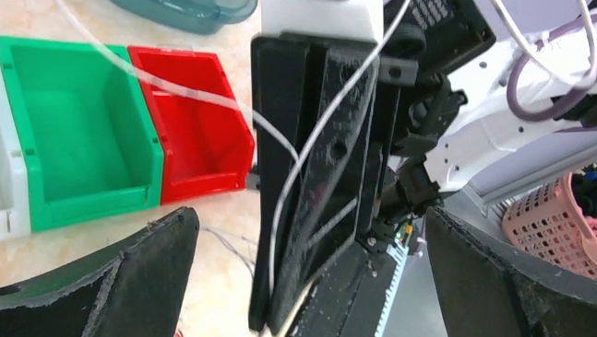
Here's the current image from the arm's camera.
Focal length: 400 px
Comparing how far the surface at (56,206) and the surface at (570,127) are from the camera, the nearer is the surface at (56,206).
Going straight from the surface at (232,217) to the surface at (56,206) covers 8.3 inches.
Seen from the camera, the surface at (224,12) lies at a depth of 22.7 inches.
